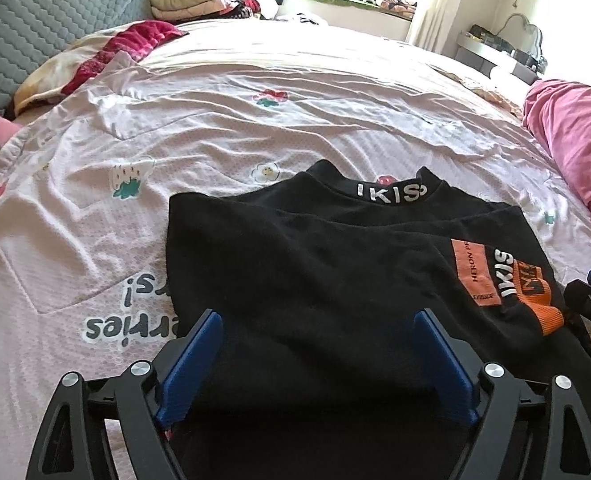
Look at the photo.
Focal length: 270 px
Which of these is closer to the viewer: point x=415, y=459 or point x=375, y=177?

point x=415, y=459

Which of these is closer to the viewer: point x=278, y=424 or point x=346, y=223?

point x=278, y=424

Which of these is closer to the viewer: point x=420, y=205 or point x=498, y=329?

point x=498, y=329

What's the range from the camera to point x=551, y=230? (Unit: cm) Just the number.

28.1

